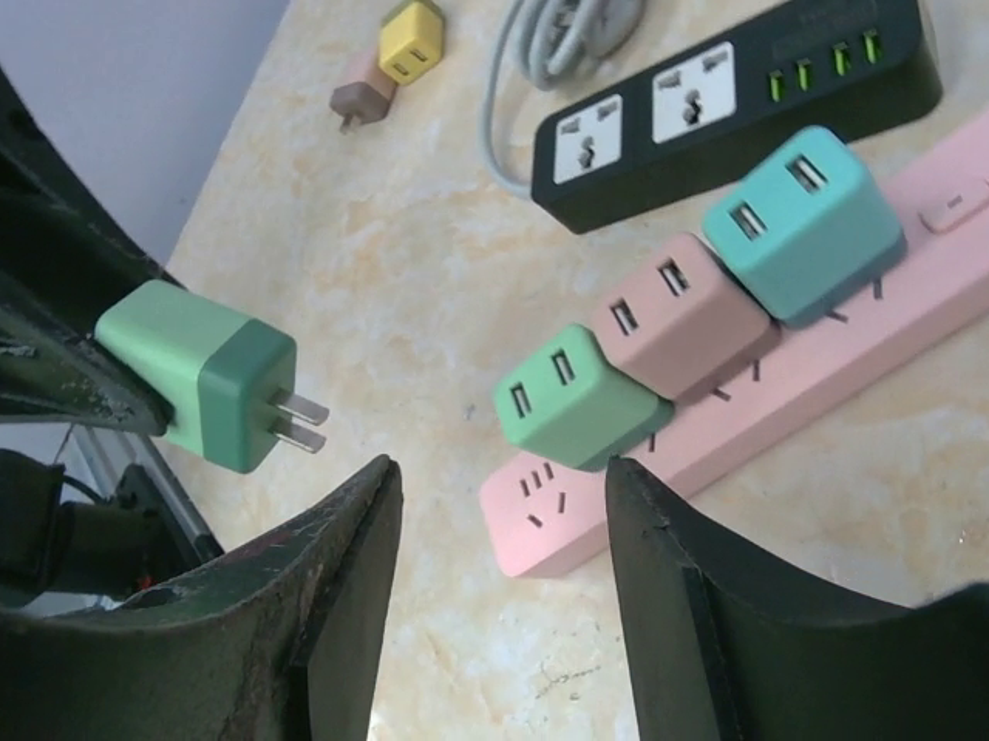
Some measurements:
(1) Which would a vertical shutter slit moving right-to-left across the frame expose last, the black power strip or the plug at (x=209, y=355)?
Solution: the plug
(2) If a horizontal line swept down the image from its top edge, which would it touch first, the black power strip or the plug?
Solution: the black power strip
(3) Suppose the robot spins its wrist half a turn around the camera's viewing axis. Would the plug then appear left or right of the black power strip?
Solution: right
